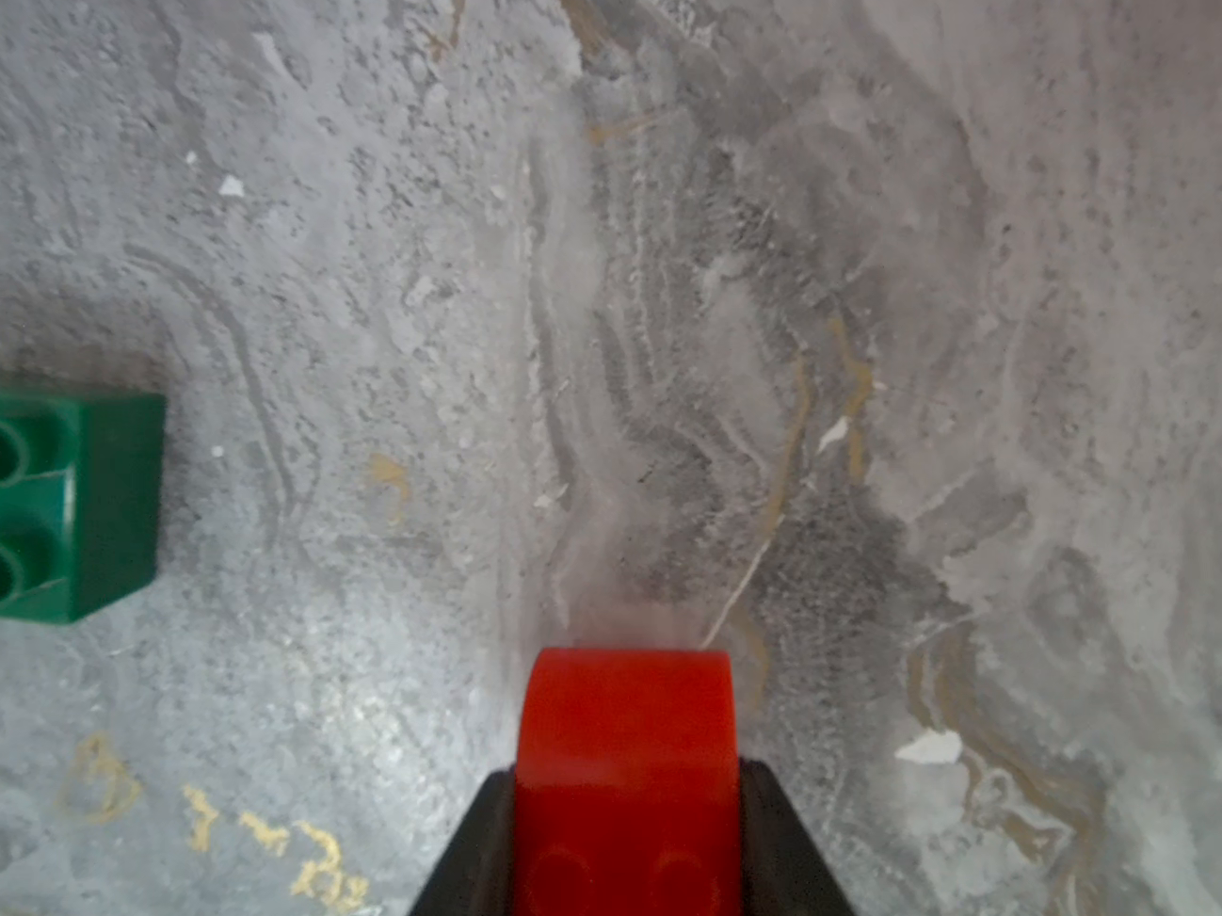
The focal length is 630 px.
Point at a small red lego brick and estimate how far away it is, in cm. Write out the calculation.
Location: (626, 893)
Edge pixels: (514, 817), (739, 817)
Apparent size = 739 - 514 = 225 px
Actual size ~ 2.8 cm
Distance from the camera = focal length * actual size / apparent size = 630 * 2.8 / 225 = 7.8 cm
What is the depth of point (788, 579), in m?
0.116
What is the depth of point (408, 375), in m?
0.108
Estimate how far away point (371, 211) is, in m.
0.105
